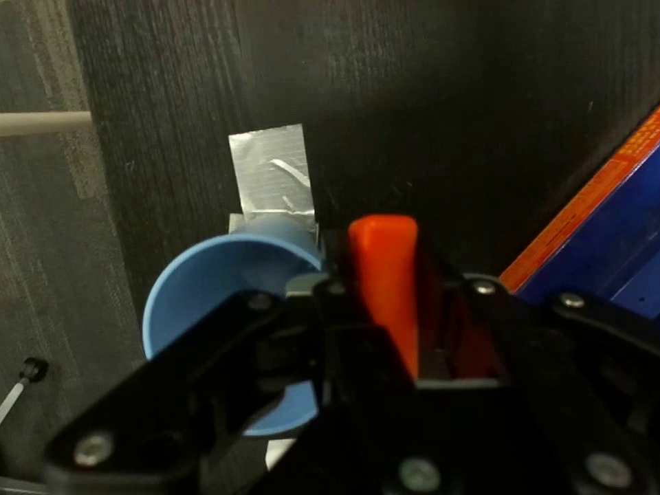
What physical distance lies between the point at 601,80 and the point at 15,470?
72.63 inches

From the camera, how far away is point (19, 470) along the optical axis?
4.991ft

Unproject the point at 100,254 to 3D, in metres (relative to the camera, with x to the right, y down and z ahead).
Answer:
(-0.640, 0.018, 1.367)

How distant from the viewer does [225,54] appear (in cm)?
33.7

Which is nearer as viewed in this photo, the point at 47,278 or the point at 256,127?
the point at 256,127

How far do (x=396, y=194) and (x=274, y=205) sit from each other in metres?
0.09

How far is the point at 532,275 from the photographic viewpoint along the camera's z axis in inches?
12.71

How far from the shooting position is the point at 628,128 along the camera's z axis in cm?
33.9

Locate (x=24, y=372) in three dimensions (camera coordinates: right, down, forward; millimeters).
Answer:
(-888, 365, 1413)

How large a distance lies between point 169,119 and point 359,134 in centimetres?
13.3

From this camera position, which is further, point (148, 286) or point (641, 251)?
point (148, 286)

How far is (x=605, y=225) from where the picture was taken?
314mm

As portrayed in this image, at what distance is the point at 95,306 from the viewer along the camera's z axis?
140.2 centimetres

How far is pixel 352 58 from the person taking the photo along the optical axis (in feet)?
1.10

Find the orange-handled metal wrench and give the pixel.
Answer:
(383,260)

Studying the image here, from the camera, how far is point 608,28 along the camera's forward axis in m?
0.33

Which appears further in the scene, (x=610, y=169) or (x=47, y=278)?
(x=47, y=278)

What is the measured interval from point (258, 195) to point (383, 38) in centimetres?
13.4
